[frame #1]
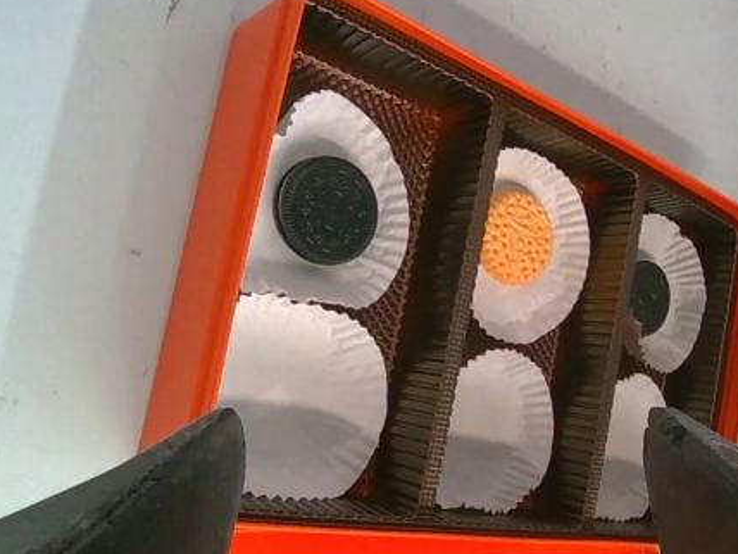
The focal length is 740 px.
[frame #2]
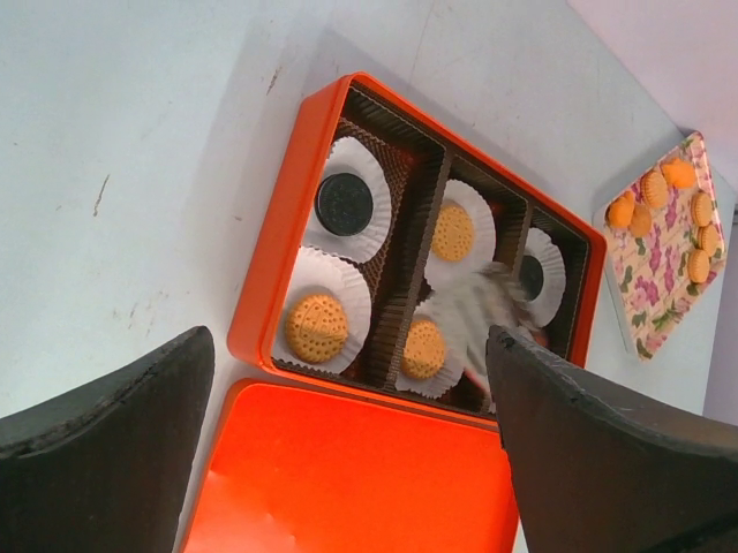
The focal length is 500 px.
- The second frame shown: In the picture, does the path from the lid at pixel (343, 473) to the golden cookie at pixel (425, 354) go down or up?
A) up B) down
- A
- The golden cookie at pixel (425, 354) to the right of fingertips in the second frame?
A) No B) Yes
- B
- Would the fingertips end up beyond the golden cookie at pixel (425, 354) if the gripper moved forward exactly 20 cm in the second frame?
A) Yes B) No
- A
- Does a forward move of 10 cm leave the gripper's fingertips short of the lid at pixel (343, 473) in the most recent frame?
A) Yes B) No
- B
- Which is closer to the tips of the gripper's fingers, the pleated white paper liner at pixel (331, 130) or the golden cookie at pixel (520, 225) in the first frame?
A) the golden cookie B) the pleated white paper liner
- B
